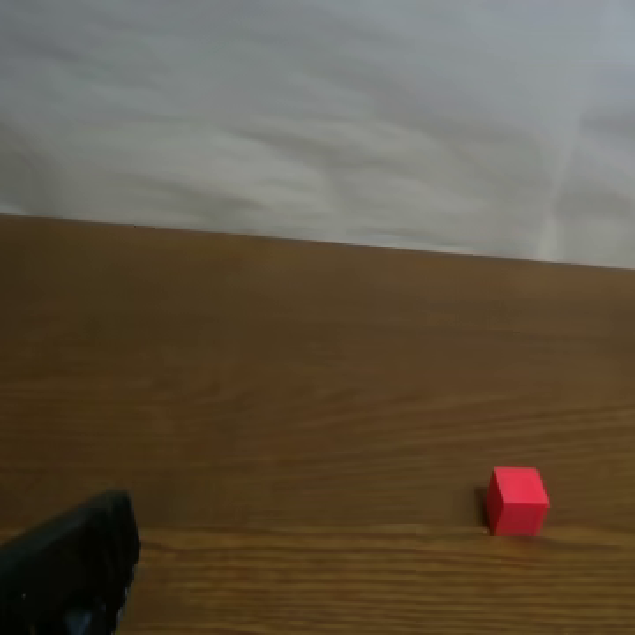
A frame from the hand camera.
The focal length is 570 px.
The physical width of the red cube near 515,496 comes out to 3.3 centimeters.
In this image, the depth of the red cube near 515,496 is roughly 31.2 centimeters.
